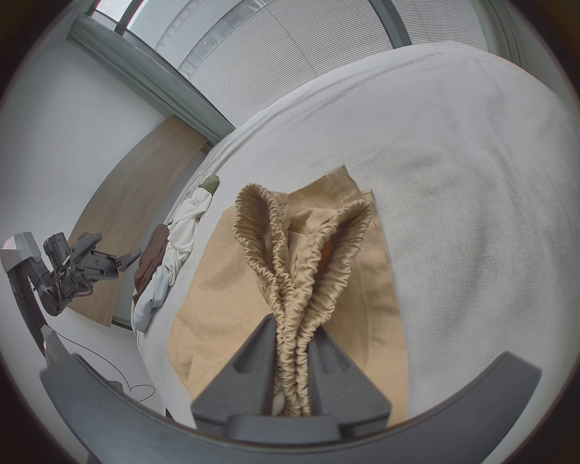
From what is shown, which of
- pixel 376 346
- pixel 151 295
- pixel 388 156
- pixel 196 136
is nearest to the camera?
pixel 376 346

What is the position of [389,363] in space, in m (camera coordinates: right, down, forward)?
(0.065, 0.085, 0.072)

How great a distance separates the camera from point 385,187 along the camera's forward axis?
0.135 meters

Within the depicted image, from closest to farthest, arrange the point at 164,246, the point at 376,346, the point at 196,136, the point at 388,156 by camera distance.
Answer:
the point at 376,346 → the point at 388,156 → the point at 164,246 → the point at 196,136

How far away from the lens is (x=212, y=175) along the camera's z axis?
582mm

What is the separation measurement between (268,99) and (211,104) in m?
0.480

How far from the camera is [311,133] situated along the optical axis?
0.278m

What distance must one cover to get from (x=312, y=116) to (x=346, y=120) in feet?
0.411

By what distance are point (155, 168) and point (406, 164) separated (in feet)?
4.164

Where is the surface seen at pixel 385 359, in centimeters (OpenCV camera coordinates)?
(6.3, 8.3, 7.5)

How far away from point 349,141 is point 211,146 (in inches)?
56.55

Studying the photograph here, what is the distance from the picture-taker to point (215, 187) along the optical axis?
1.494ft

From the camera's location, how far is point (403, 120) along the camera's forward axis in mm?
158

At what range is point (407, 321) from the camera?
8.0cm

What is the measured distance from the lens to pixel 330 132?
0.791 feet

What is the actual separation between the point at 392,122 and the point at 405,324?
0.243 m

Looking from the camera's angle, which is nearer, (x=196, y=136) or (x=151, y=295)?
(x=151, y=295)

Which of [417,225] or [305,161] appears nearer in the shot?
[417,225]

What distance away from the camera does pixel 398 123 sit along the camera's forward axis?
0.161 meters

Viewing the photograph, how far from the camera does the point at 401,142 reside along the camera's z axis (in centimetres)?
14.5

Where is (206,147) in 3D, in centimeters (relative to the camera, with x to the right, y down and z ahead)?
(-73.4, -75.1, 118.8)

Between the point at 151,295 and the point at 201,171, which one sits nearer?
the point at 151,295

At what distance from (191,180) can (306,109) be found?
0.809 meters
